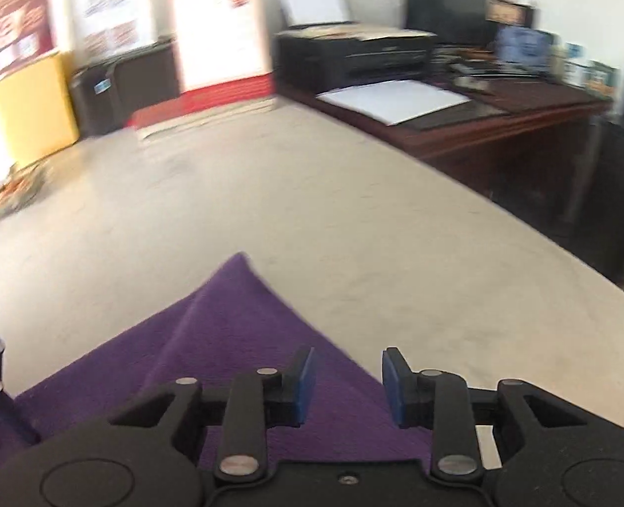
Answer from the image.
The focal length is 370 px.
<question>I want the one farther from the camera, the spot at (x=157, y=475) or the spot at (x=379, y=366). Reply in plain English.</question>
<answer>the spot at (x=379, y=366)</answer>
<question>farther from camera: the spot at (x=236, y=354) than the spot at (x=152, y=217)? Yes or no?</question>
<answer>no</answer>
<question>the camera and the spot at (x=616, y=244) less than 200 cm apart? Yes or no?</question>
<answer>yes</answer>
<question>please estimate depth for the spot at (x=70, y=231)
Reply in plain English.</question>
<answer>About 38 cm.</answer>
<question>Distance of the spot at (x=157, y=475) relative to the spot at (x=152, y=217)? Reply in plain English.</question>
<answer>That's roughly 37 cm.</answer>
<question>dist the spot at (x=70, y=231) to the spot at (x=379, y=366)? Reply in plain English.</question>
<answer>About 38 cm, straight-line.</answer>
